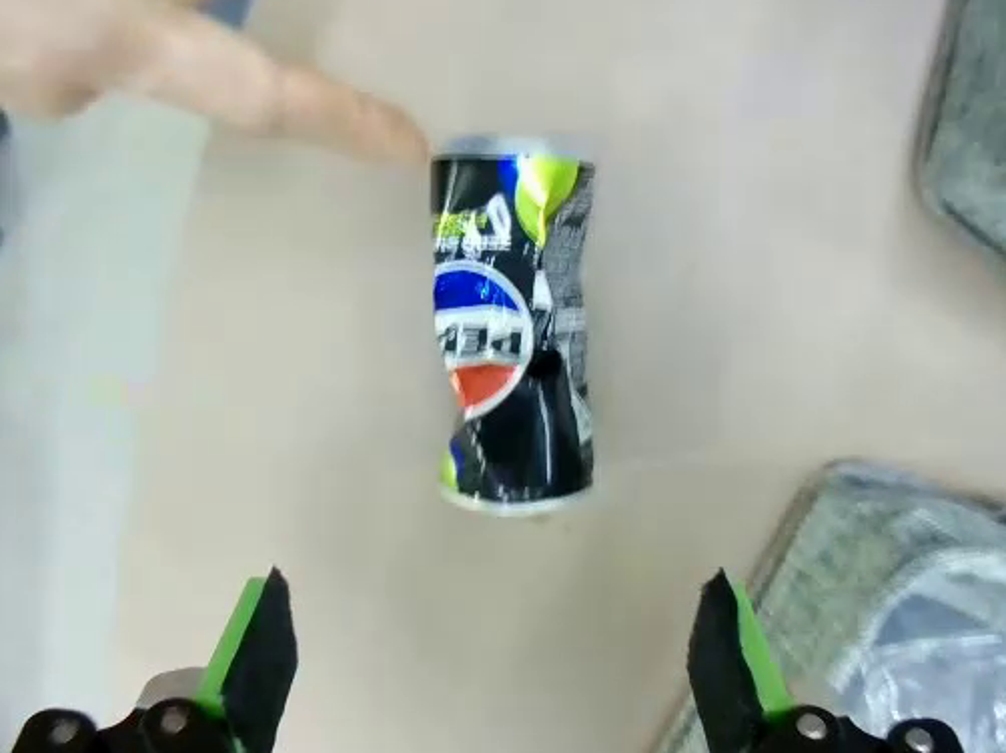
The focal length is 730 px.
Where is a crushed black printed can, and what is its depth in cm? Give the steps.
Pixel: (510, 197)
Opposite edges: (512, 141), (512, 513)
Size in pixels = 513 - 141 = 372 px
Real size ≈ 10.8 cm
Distance from the camera = focal length × real size / size in pixels = 730 × 10.8 / 372 = 21.2 cm
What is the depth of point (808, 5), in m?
0.20
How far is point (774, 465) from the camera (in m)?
0.24
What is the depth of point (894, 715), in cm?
24.7
